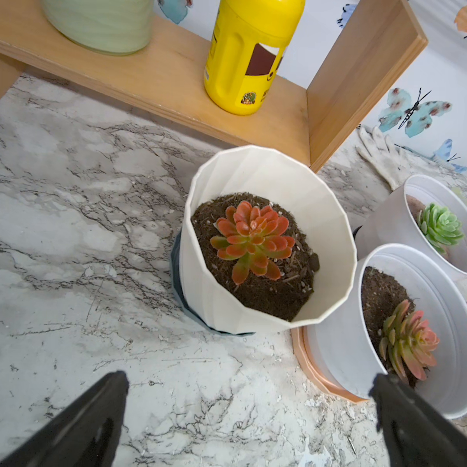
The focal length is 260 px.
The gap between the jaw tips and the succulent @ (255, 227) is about 4.7 in.
